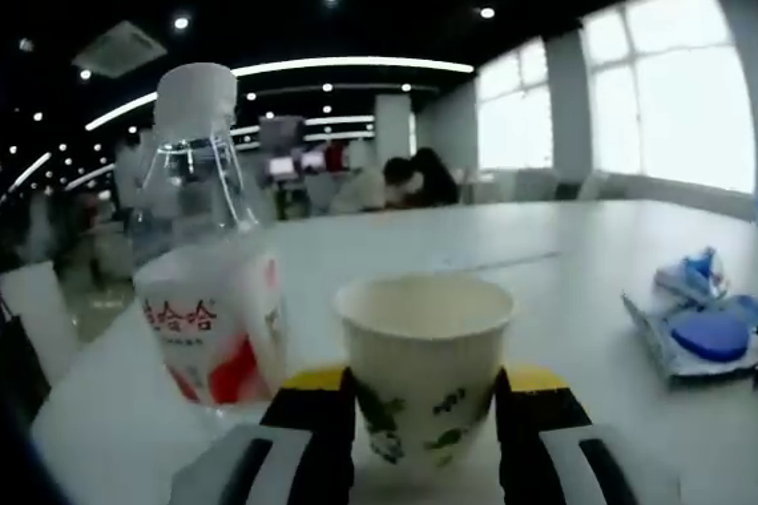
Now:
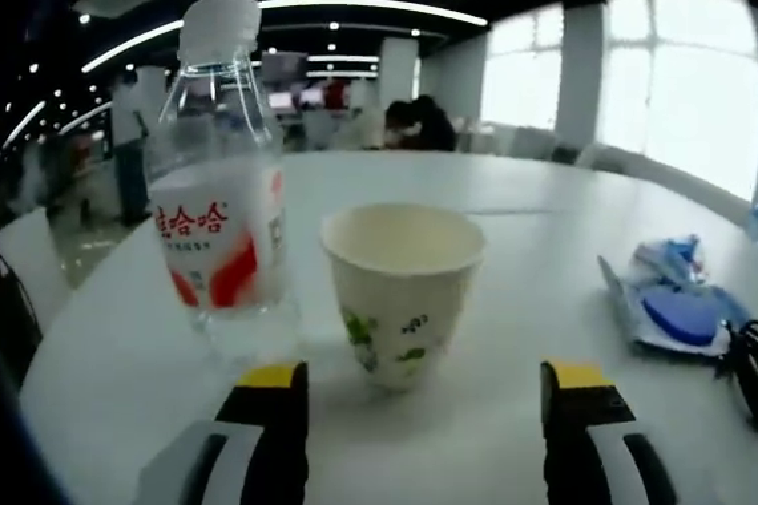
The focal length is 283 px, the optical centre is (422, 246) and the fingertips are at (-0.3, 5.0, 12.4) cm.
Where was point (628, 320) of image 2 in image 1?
[661, 357]
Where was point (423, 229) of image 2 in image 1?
[445, 296]
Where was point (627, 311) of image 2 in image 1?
[658, 347]
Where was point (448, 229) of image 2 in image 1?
[470, 293]
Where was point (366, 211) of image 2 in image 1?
[381, 285]
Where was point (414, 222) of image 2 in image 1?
[434, 291]
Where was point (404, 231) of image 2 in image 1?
[426, 301]
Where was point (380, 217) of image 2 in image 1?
[398, 290]
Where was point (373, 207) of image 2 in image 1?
[387, 280]
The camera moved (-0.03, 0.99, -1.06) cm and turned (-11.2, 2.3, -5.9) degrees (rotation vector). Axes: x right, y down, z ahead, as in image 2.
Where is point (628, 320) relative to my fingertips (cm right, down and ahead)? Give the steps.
Match in image 1: (661, 357)
Lens distortion: too large to triangulate
Depth by eye ≈ 16.5 cm
Right of the camera ≈ 15.4 cm
Down from the camera ≈ 5.6 cm
Offset = (right, down, depth) - fingertips = (15.4, 5.6, 16.5) - (-0.3, 5.0, 12.4) = (15.7, 0.6, 4.1) cm
Between the fingers? no
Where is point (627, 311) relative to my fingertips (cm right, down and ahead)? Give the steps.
Match in image 1: (658, 347)
Lens distortion: too large to triangulate
Depth by eye ≈ 17.0 cm
Right of the camera ≈ 15.6 cm
Down from the camera ≈ 5.0 cm
Offset = (right, down, depth) - fingertips = (15.6, 5.0, 17.0) - (-0.3, 5.0, 12.4) = (15.9, 0.0, 4.6) cm
Between the fingers? no
